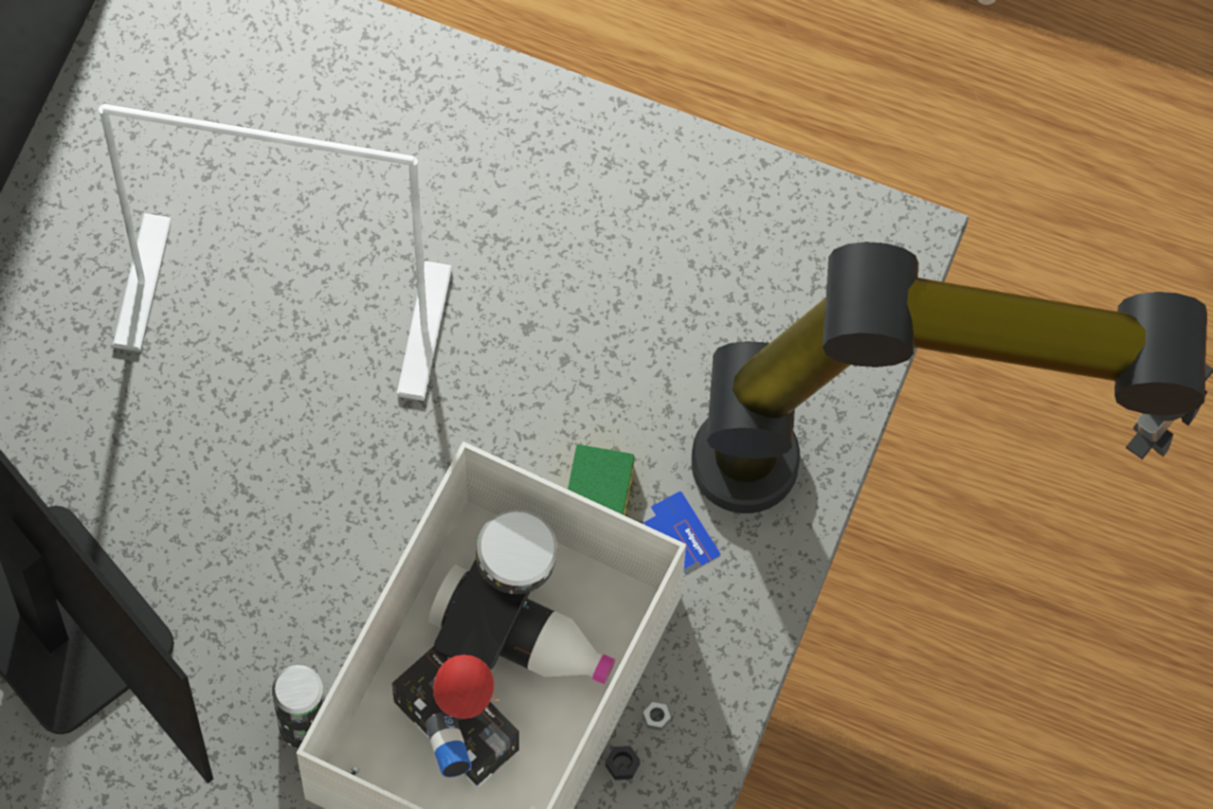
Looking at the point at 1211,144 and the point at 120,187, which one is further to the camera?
the point at 1211,144

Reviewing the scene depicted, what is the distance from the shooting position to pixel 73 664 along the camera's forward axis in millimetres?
4652

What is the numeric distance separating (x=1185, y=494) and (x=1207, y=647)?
0.669 feet

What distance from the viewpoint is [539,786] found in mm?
4616

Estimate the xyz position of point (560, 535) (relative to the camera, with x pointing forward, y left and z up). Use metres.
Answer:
(4.691, 0.050, -0.142)

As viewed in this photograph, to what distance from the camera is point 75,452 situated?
4750 mm

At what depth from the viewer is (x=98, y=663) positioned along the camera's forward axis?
15.264 ft

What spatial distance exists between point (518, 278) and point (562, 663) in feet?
1.551

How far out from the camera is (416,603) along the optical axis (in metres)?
4.689

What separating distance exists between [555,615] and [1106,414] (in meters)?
1.183

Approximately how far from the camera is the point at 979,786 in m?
5.379

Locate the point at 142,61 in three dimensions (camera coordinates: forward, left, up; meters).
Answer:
(4.922, 0.525, 0.389)

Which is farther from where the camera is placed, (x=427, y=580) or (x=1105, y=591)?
(x=1105, y=591)

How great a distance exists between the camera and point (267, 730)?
15.217 feet

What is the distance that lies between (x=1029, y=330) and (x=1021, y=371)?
128.2 cm

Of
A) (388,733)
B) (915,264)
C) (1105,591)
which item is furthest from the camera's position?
(1105,591)

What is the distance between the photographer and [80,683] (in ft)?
15.236
